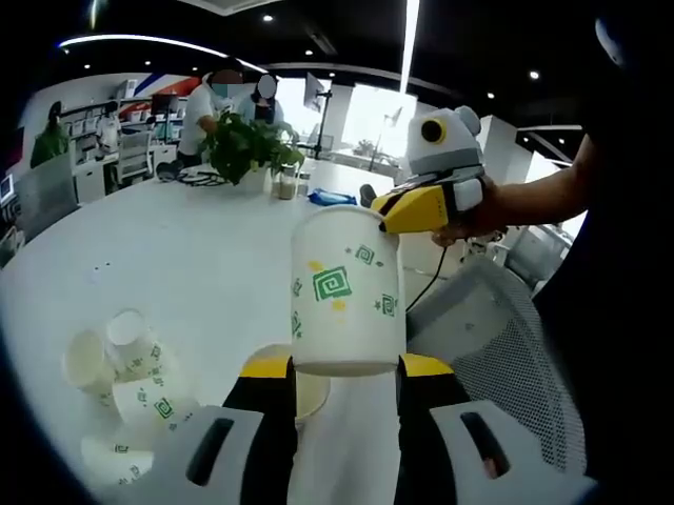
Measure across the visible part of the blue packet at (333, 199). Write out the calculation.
True size ~ 17.1 cm
Endpoints: (309, 194), (354, 205)
Size in pixels = sqrt((354 - 309)**2 + (205 - 194)**2) = 46 px
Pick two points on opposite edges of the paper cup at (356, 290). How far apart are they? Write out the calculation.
True size ~ 5.7 cm
Endpoints: (292, 292), (398, 289)
Size in pixels = sqrt((398 - 292)**2 + (292 - 289)**2) = 106 px
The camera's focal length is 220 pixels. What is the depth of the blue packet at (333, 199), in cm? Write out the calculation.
Distance from the camera = focal length * true size / size in pixels = 220 * 17.1 / 46 = 81.8 cm
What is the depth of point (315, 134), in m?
2.09
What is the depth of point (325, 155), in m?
3.58
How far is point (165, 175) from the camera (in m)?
0.73
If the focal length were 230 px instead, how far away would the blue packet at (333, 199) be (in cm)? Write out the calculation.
Distance from the camera = focal length * true size / size in pixels = 230 * 17.1 / 46 = 85.5 cm
